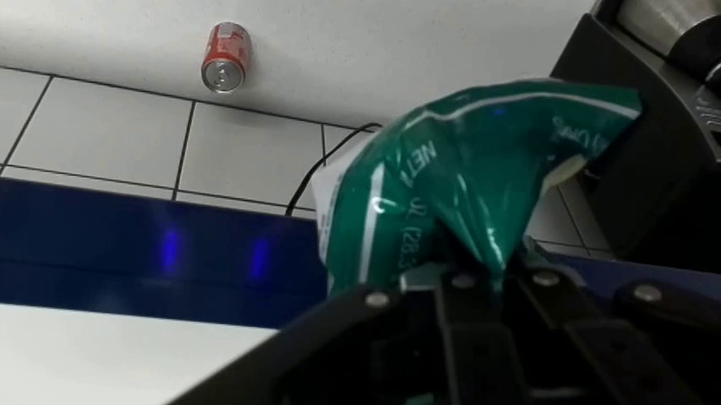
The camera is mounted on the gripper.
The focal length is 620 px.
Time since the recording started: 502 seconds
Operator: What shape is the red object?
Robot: A cylinder
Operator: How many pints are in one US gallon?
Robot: There are 8 pints in one US gallon.
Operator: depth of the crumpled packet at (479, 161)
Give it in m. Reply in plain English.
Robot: 0.140 meters, roughly.
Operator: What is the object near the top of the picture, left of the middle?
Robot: A red drink can
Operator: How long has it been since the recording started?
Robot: It has been 502 seconds since the recording started.
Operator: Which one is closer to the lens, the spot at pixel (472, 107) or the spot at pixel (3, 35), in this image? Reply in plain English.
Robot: The spot at pixel (472, 107), by the look of it.
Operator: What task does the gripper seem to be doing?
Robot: It seems to be picking up or moving a green packet.
